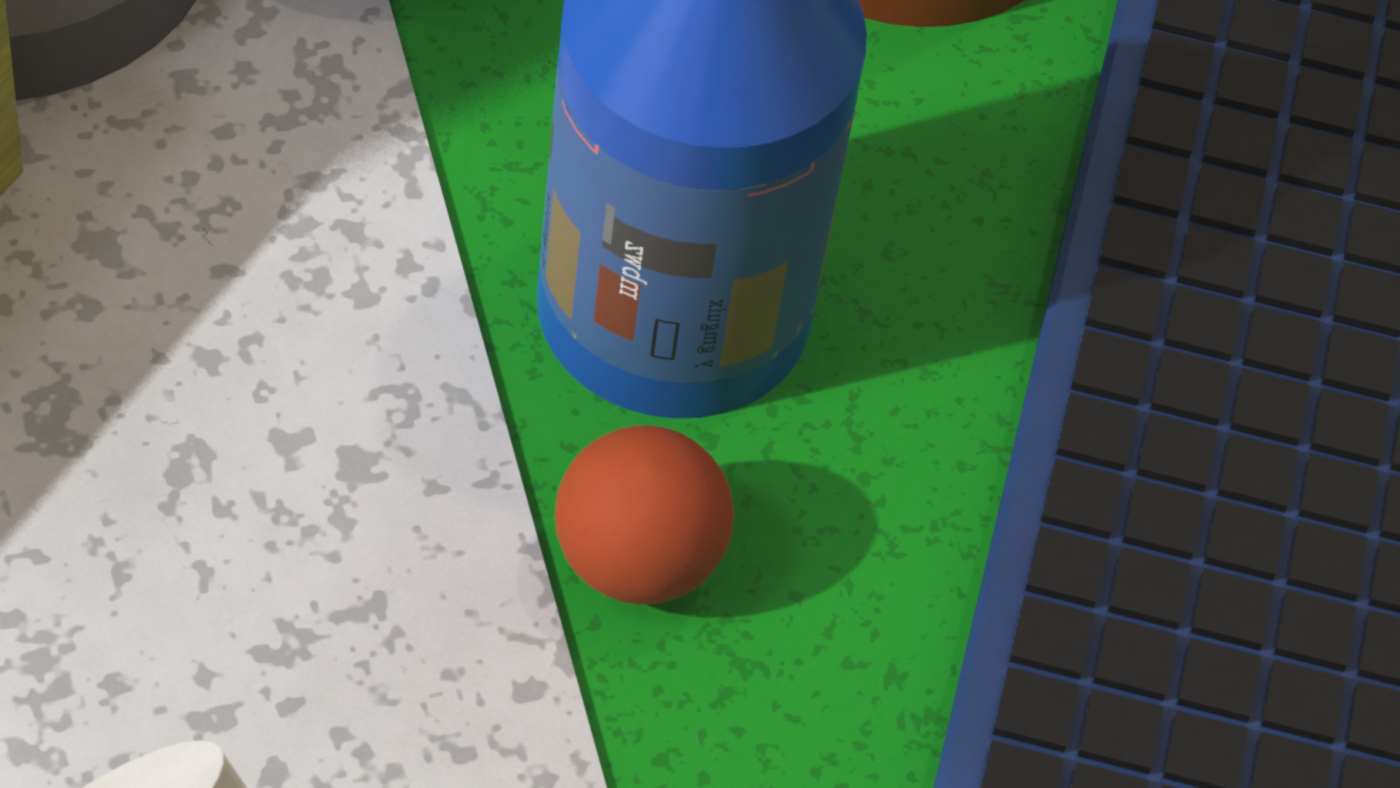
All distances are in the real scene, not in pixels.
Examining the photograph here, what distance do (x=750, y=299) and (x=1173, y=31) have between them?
159mm

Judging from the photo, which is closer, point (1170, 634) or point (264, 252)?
point (1170, 634)

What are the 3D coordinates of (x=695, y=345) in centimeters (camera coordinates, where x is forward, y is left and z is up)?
(82.2, 0.1, 1.1)

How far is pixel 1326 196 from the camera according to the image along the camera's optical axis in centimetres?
88.0

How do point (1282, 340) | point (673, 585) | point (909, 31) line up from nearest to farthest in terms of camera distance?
point (673, 585)
point (1282, 340)
point (909, 31)

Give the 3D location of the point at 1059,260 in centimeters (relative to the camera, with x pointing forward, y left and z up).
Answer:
(86.8, -8.6, 3.2)

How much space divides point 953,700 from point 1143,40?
0.191 metres

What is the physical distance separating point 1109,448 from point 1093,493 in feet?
0.044

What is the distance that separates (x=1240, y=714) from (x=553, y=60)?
0.243m

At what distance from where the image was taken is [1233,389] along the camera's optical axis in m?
0.849

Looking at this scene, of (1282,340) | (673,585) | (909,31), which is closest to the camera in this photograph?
(673,585)

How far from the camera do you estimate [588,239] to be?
80.6 centimetres

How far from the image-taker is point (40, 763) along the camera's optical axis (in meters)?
0.780

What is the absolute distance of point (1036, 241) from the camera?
88.6 centimetres

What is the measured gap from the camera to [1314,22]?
0.911m

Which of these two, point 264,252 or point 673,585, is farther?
point 264,252

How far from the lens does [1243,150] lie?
2.905ft

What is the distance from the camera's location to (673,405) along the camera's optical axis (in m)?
0.843

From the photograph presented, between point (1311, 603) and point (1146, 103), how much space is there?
0.144 meters

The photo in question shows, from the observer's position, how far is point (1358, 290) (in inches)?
34.04

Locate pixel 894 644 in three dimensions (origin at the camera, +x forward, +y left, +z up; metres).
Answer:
(0.818, -0.044, -0.056)

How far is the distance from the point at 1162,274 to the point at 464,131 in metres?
0.173
